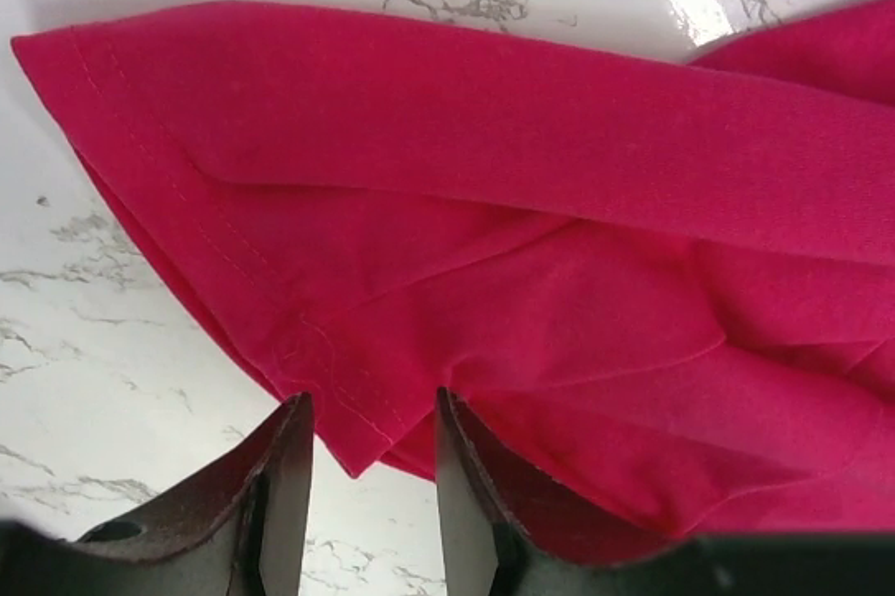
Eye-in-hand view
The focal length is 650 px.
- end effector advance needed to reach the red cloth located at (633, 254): 3.2 centimeters.
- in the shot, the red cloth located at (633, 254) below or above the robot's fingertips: Above.
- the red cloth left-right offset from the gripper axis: Right 6.4 centimeters.
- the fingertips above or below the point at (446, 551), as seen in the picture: Above.
